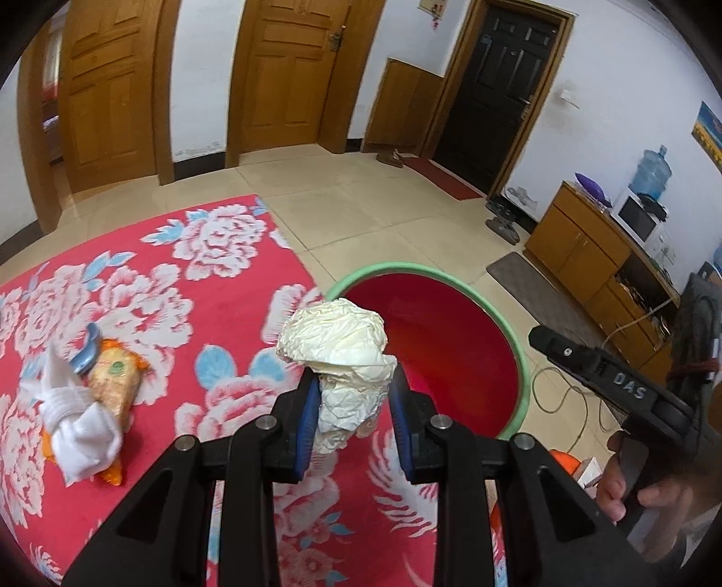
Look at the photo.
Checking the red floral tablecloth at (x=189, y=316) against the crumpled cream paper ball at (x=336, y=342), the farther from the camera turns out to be the red floral tablecloth.
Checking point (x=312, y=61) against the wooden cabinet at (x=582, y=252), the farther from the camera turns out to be point (x=312, y=61).
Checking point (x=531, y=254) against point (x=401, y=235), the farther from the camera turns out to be point (x=531, y=254).
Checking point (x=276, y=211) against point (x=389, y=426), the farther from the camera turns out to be point (x=276, y=211).
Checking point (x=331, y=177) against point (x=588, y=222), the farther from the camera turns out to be point (x=331, y=177).
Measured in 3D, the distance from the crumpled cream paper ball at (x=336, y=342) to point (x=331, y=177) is 1.78m.
